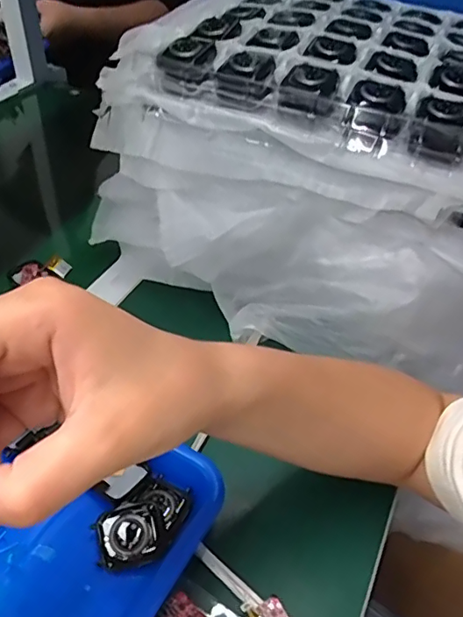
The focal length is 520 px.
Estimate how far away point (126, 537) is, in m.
0.316
